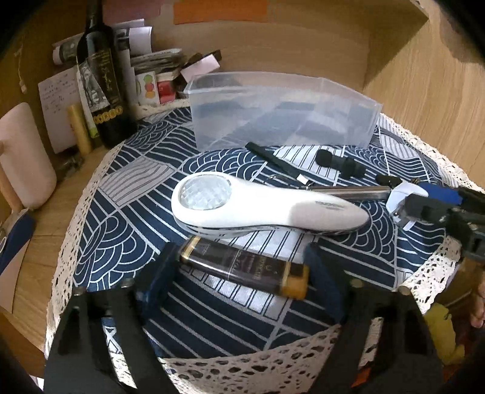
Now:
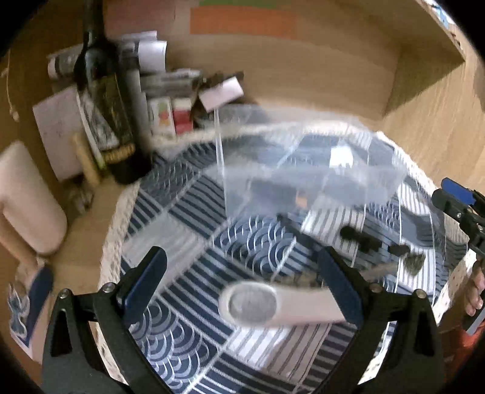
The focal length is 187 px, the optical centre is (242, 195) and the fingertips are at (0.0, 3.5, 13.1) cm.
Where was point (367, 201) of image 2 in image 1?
[346, 143]
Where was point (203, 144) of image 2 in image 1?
[184, 108]
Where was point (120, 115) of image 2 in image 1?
[112, 82]
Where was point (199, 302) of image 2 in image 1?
[158, 214]
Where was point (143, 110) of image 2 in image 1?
[132, 83]
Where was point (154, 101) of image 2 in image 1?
[141, 74]
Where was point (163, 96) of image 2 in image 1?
[149, 70]
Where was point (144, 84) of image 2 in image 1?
[133, 61]
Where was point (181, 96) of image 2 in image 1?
[165, 70]
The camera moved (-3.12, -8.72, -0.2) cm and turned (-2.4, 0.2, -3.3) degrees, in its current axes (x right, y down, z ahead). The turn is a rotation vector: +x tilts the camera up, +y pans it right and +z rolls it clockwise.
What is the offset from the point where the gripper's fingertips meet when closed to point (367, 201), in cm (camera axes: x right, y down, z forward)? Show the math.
In image 1: (346, 143)
Lens distortion: too large to triangulate
Depth: about 22.5 cm
Right of the camera: about 18.1 cm
Down from the camera: about 0.8 cm
From the fingertips = (right, down, depth) - fingertips = (18.1, 0.8, 22.5) - (0.0, 3.5, 13.1) = (18.1, -2.7, 9.4) cm
Is that point where the fingertips would close? no
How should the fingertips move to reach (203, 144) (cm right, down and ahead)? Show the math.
In image 1: (184, 108)
Lens distortion: too large to triangulate
Depth: about 28.9 cm
Right of the camera: about -6.2 cm
Down from the camera: about -8.3 cm
From the fingertips = (right, down, depth) - fingertips = (-6.2, -8.3, 28.9) - (0.0, 3.5, 13.1) = (-6.2, -11.8, 15.8) cm
Is that point where the fingertips would close? no
